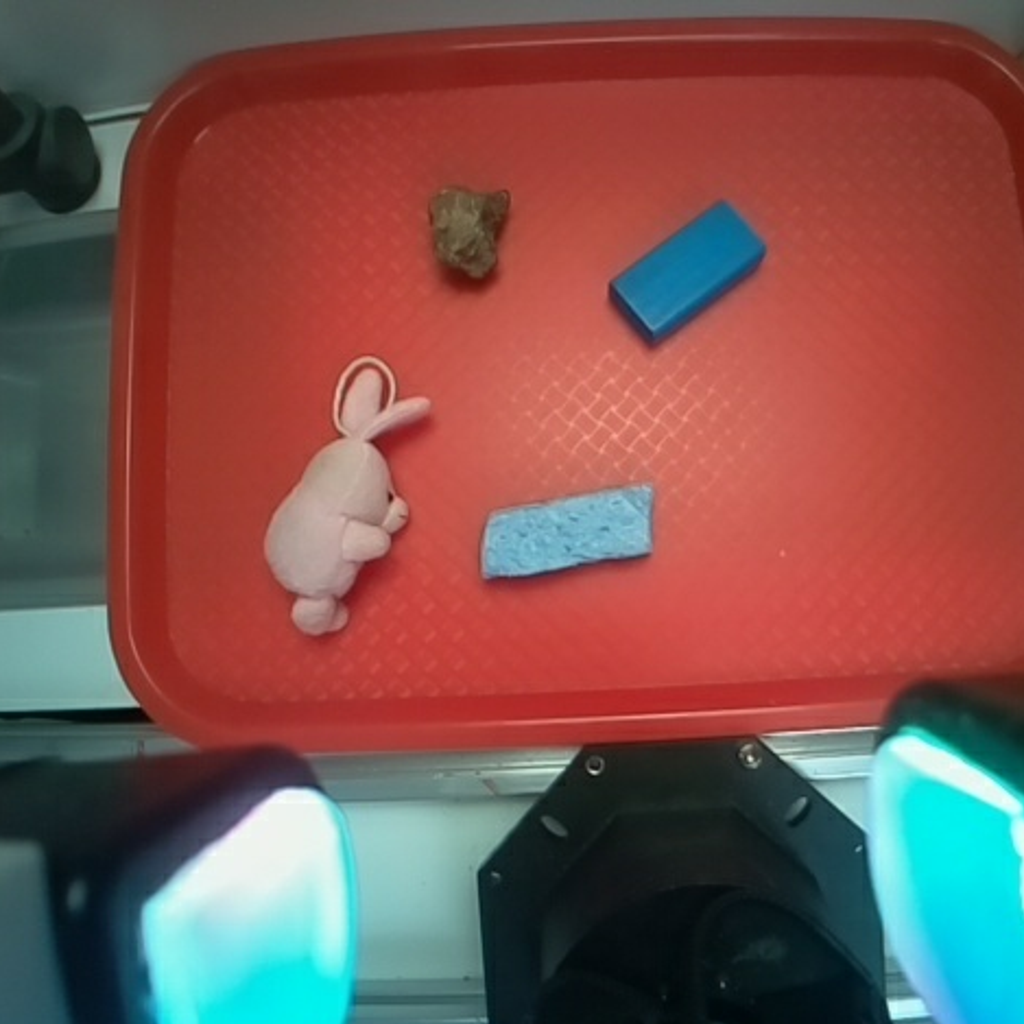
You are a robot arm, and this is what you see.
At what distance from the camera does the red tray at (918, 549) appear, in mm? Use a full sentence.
From the viewpoint of this photo, the red tray at (918, 549) is 293 mm away.
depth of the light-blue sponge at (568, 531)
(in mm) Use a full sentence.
The light-blue sponge at (568, 531) sits 270 mm from the camera.
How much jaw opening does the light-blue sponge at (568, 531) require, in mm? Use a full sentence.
Edge to edge, the light-blue sponge at (568, 531) spans 26 mm.
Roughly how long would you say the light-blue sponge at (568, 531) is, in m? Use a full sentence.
The real-world length of the light-blue sponge at (568, 531) comes to approximately 0.064 m.
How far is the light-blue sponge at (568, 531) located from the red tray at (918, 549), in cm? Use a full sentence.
The real-world distance between the light-blue sponge at (568, 531) and the red tray at (918, 549) is approximately 14.3 cm.
